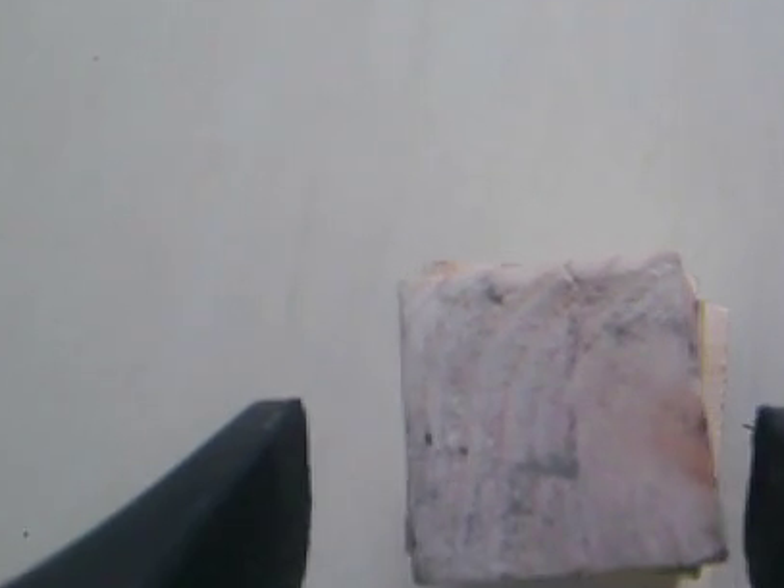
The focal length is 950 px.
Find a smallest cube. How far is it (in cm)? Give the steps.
Pixel: (563, 461)
Edges: (554, 267), (568, 574)
Size in pixels = sqrt((568 - 554)^2 + (574 - 267)^2) = 307 px
Actual size: about 3.9 cm
Distance = focal length * actual size / size in pixels = 950 * 3.9 / 307 = 12.1 cm
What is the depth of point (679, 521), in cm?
11.9
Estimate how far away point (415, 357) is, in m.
0.127
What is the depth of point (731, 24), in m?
0.381
